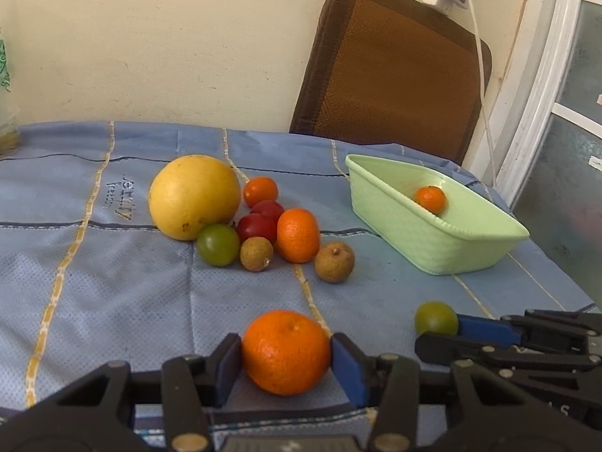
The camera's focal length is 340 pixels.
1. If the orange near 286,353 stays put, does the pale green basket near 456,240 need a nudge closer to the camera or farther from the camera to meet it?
Closer
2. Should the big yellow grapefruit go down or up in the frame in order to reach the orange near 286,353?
Down
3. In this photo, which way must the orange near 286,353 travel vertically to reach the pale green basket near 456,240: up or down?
Up
